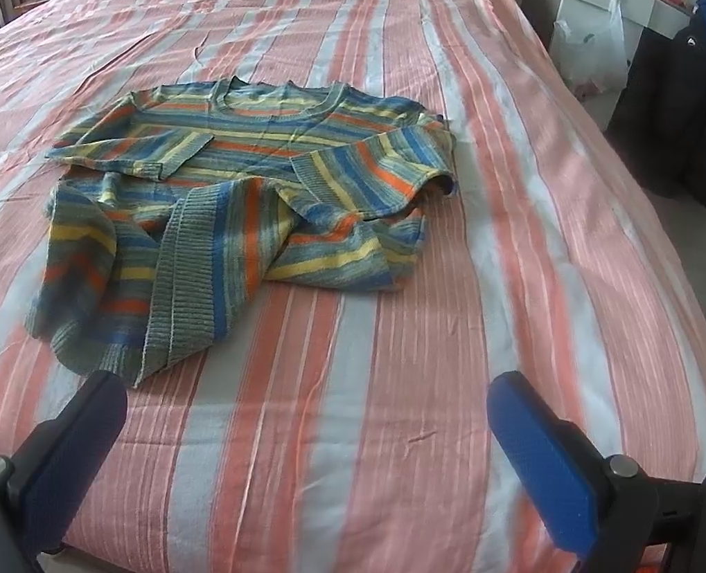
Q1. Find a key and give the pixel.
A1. not in view

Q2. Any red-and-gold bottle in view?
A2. nope

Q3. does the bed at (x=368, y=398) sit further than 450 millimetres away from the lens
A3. nope

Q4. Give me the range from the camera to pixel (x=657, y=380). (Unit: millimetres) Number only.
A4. 276

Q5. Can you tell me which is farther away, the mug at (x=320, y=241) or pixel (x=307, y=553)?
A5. not visible

